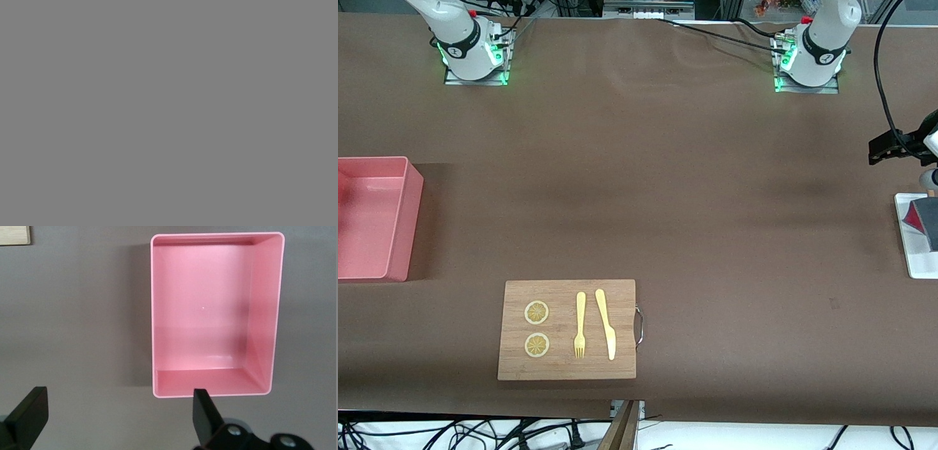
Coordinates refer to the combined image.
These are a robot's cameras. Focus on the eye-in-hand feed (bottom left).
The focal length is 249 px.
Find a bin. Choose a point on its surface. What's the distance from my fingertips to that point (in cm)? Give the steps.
Where the fingertips would meet: at (123, 393), depth ≈ 16.4 cm
Bin: at (265, 314), depth ≈ 50.6 cm
Ahead = object depth - fingertip depth = 50.6 - 16.4 = 34.2 cm
Right of the fingertips ≈ 27.1 cm
Down from the fingertips ≈ -3.5 cm
Straight-line distance = sqrt(ahead^2 + right^2 + down^2) = sqrt(34.2^2 + 27.1^2 + (-3.5)^2) = 43.8 cm
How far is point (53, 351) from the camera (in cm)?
59.0
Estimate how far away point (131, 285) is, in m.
0.560
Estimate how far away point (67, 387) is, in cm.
60.9
